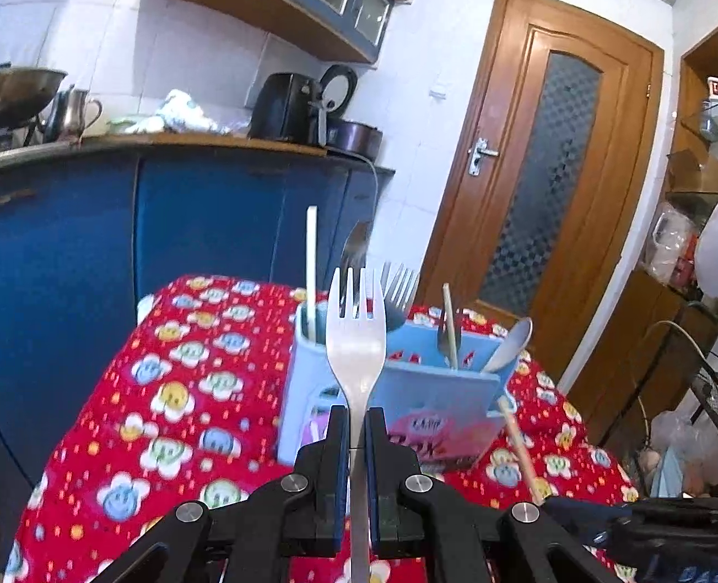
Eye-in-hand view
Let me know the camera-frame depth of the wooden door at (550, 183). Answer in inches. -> 50.1 in or so.
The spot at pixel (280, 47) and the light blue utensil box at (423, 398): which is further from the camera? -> the spot at pixel (280, 47)
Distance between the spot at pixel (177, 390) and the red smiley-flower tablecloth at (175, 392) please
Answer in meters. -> About 0.004 m apart.
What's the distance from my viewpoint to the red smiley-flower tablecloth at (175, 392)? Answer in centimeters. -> Around 26.5 cm.
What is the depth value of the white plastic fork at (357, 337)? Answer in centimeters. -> 14.1 cm, roughly.
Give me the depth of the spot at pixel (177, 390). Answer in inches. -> It's about 10.5 in away.
